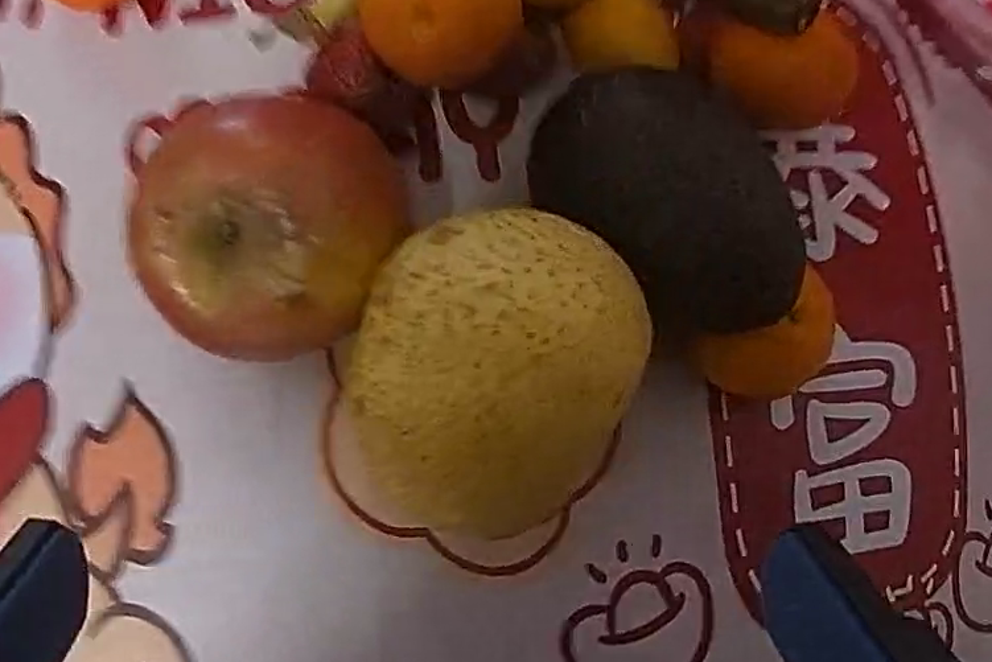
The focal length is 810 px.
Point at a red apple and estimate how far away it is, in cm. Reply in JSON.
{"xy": [266, 225], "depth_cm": 17.0}
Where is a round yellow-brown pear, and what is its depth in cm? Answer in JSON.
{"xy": [497, 373], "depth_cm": 15.2}
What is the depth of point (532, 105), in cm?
23.4
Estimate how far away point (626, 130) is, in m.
0.175
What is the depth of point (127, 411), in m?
0.214
